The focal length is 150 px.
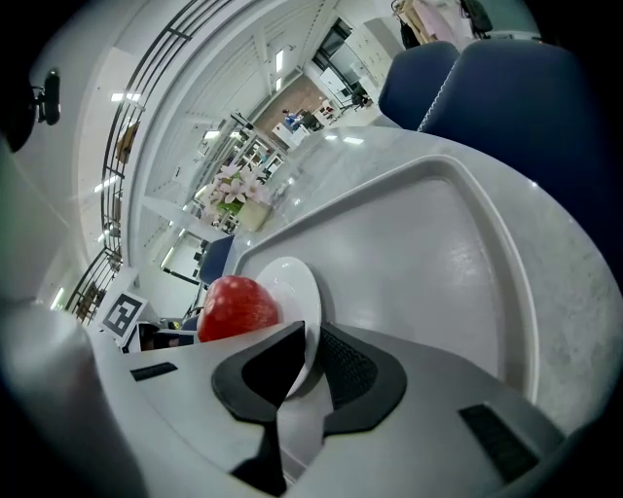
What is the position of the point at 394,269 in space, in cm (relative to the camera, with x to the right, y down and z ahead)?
(5.9, 1.2, 9.8)

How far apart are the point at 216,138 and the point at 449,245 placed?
9.259ft

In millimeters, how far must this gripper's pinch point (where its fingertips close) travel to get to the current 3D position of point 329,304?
29

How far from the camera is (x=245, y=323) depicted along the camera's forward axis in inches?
4.30

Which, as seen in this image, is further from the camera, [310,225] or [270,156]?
[270,156]

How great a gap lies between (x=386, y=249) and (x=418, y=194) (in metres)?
0.057

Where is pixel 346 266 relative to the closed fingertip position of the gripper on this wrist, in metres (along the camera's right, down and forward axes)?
(0.037, -0.041, 0.023)

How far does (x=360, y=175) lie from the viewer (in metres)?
0.193

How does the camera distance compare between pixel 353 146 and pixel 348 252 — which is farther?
pixel 353 146

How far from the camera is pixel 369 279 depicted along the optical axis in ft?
0.359

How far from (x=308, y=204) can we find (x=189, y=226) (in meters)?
3.167

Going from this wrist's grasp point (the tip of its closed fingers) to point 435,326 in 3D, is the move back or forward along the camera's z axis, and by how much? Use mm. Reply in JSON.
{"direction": "back", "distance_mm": 42}

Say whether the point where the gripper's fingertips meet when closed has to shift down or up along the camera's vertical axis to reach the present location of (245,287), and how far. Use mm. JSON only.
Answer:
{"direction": "up", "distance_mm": 22}

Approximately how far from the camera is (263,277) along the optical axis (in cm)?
17.2

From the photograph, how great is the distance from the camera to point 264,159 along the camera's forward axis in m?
2.163

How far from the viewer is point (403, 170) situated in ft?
0.349

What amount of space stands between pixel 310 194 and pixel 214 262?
64.5 centimetres

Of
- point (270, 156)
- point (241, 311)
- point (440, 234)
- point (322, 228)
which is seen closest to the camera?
point (440, 234)

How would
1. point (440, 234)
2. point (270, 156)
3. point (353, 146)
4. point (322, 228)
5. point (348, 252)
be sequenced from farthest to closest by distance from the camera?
point (270, 156), point (353, 146), point (322, 228), point (348, 252), point (440, 234)

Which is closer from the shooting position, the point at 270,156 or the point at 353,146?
the point at 353,146

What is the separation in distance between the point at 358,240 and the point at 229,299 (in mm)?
124

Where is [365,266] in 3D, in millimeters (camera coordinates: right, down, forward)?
(43, 10, 117)

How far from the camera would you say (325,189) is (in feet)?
0.810

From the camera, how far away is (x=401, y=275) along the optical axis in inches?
3.66

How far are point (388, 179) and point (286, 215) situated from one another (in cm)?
23.9

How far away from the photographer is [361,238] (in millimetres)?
130

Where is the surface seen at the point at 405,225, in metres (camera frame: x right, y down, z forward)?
(0.074, -0.022, 0.105)
